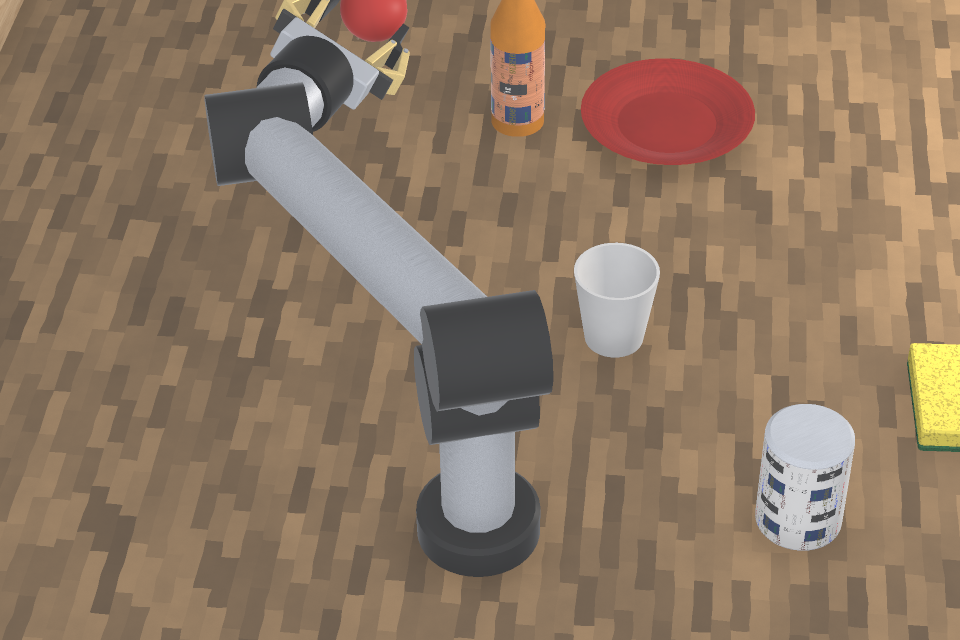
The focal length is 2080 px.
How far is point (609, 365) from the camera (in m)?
1.933
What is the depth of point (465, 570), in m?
1.741
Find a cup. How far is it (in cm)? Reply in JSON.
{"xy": [615, 296], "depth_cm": 196.2}
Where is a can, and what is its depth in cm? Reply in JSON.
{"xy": [804, 476], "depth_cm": 170.0}
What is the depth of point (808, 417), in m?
1.729
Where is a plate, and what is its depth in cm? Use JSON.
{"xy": [668, 111], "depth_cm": 220.4}
